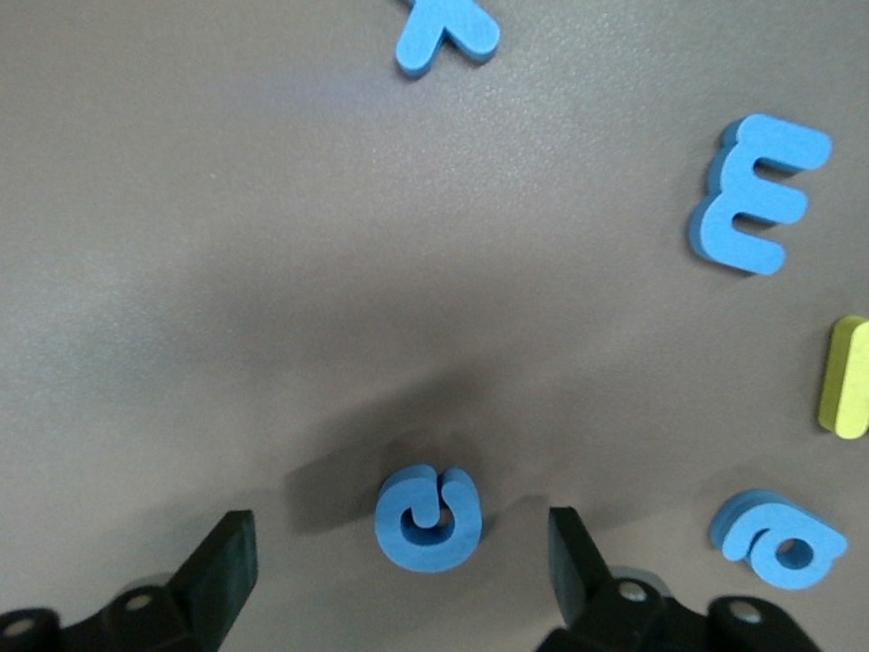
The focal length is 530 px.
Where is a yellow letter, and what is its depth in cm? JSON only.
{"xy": [849, 376], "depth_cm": 14.0}
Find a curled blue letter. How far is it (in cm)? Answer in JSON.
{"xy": [431, 516], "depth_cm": 14.9}
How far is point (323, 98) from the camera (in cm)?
13.3
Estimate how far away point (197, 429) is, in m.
0.151
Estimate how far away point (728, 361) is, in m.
0.146
